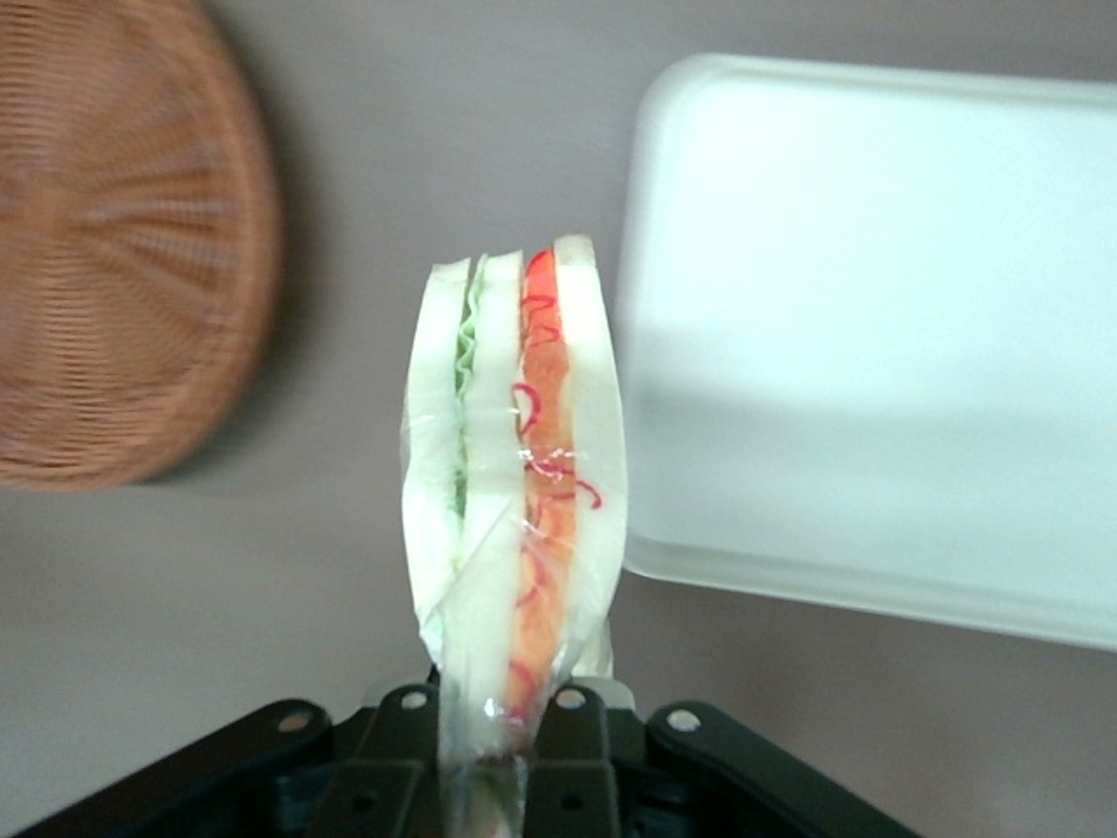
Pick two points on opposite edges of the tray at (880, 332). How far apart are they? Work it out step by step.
True span ≈ 27.3 cm
Edges: (856, 608), (897, 70)
Apparent span = √((897 - 856)² + (608 - 70)²) = 540 px
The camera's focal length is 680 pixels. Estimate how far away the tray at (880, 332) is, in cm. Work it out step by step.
Depth = focal length · true span / apparent span = 680 · 27.3 / 540 = 34.4 cm
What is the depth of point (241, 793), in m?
0.096
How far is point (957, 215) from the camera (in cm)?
31.9
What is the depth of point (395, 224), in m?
0.357
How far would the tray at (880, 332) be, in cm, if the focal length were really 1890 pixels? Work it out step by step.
Depth = focal length · true span / apparent span = 1890 · 27.3 / 540 = 95.5 cm
